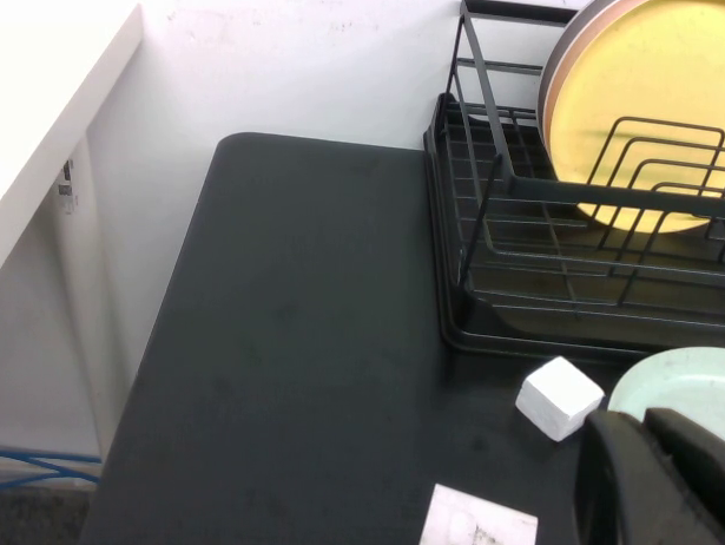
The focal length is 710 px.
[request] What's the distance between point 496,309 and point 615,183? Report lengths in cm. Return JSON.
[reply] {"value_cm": 19.1}
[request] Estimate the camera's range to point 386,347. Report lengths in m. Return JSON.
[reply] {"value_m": 0.484}
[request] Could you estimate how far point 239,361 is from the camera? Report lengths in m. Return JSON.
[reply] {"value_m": 0.458}
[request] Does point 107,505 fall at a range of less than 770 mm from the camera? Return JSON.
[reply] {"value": true}
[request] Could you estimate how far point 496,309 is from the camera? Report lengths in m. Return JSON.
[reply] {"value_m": 0.480}
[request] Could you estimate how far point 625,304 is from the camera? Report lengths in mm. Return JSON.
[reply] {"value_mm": 517}
